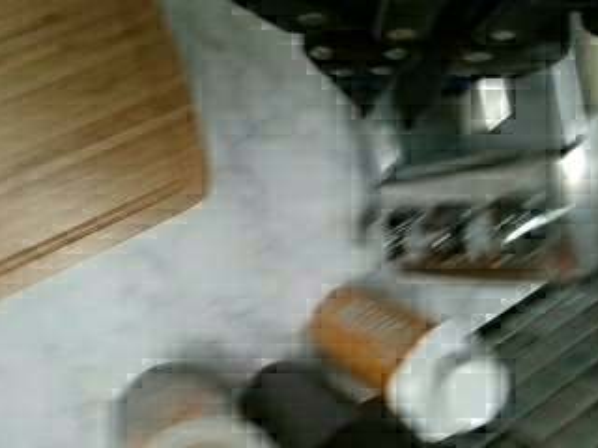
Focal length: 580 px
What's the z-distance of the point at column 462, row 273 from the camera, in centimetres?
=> 40.8 cm
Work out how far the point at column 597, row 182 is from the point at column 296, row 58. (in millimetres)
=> 263 mm
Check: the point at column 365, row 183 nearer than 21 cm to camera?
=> no
